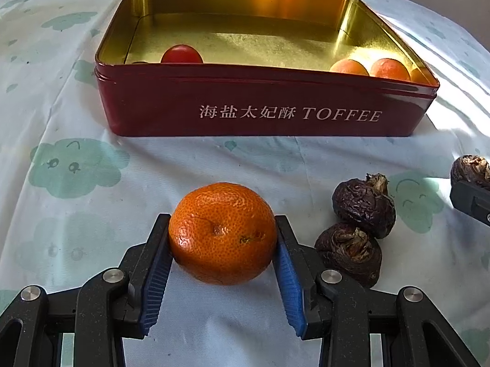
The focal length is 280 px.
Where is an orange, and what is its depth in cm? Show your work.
Pixel: (220, 226)
Opposite edges: (169, 233), (276, 233)
Size in pixels = 276 - 169 = 107 px
True size ≈ 3.9 cm
Depth = focal length × true size / size in pixels = 280 × 3.9 / 107 = 10.2 cm
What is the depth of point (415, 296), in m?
0.060
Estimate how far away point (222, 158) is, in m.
0.164
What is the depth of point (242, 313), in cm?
10.9
